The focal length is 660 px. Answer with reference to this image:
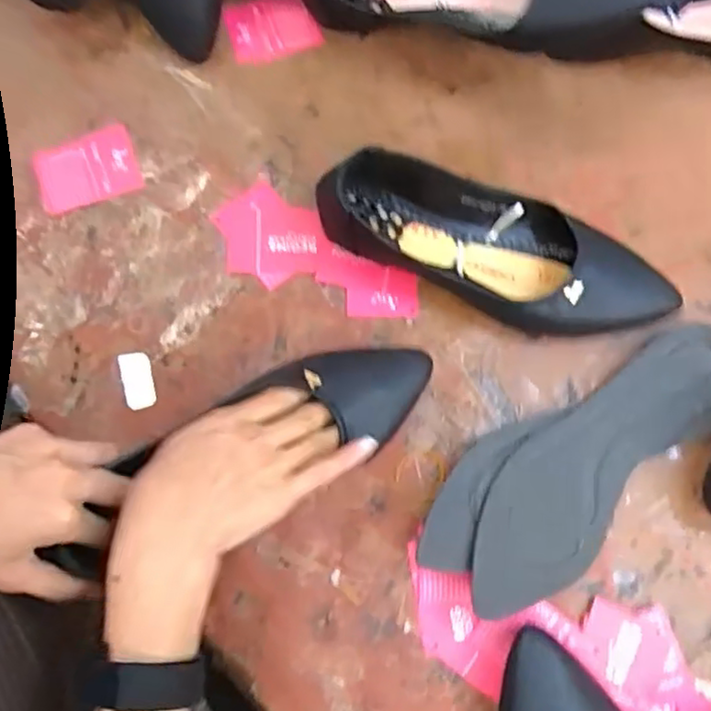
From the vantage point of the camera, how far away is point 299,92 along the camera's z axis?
541 mm

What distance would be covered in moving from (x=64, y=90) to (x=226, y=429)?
1.109 ft

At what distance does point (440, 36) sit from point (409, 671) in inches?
19.25

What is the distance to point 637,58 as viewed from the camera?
54.9 cm

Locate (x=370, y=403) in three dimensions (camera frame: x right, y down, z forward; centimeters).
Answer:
(1.0, 3.3, 45.2)

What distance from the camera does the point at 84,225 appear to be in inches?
20.10

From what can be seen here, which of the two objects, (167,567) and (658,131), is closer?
(167,567)

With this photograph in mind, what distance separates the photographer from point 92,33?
55.9 centimetres

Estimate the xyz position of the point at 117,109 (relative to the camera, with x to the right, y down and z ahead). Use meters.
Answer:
(-0.193, -0.199, 0.540)

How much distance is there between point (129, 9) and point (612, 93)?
40.2 centimetres

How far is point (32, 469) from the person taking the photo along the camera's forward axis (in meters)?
0.369

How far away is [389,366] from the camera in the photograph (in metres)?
0.460

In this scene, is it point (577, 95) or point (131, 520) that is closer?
point (131, 520)

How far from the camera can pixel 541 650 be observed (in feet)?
1.353

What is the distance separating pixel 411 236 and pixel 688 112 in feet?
0.825

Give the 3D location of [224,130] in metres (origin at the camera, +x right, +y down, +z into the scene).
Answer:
(-0.105, -0.180, 0.533)

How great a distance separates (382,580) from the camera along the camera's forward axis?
448 millimetres

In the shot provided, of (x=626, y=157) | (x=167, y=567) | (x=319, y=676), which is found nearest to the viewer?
(x=167, y=567)

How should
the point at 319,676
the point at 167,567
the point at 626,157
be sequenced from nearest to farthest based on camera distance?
1. the point at 167,567
2. the point at 319,676
3. the point at 626,157

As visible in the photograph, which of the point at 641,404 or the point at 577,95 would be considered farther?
the point at 577,95

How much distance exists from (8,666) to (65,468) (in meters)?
0.154

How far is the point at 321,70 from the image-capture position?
21.54 inches
